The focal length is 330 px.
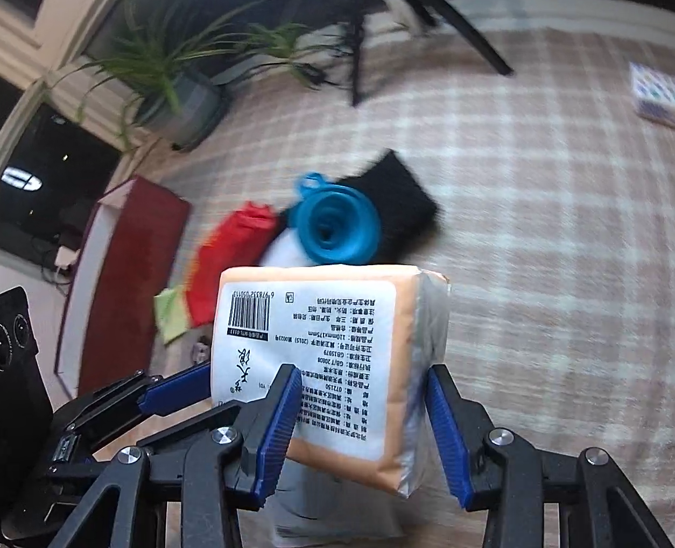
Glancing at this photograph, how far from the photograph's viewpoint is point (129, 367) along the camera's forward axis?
35.5 centimetres

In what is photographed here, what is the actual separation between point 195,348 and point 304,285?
0.838ft

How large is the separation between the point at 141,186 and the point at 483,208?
39.2 cm

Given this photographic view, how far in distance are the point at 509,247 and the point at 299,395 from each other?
174 millimetres

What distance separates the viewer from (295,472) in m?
0.21

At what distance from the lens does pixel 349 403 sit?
10.8 centimetres

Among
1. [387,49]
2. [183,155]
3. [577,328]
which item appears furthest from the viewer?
[183,155]

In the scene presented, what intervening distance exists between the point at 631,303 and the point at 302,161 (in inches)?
13.00

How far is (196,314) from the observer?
27.6 centimetres

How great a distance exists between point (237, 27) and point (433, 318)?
0.47m

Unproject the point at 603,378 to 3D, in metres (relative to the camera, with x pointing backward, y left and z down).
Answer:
(-0.149, -0.163, 0.064)

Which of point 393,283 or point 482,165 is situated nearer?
point 393,283

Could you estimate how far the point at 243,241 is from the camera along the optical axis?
0.27 m

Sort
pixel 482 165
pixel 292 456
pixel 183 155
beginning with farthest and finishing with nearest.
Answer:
1. pixel 183 155
2. pixel 482 165
3. pixel 292 456

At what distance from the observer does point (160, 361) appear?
373mm

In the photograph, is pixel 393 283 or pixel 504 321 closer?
pixel 393 283

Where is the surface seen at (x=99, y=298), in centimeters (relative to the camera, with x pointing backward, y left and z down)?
(-32.2, 28.5, 2.6)

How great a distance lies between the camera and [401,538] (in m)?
0.18

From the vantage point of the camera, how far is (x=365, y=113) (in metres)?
0.32

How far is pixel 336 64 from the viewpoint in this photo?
387mm

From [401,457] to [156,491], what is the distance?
3.01 inches

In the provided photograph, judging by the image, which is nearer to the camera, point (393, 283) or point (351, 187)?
point (393, 283)

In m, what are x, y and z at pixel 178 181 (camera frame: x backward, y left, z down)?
(-0.501, 0.269, -0.157)
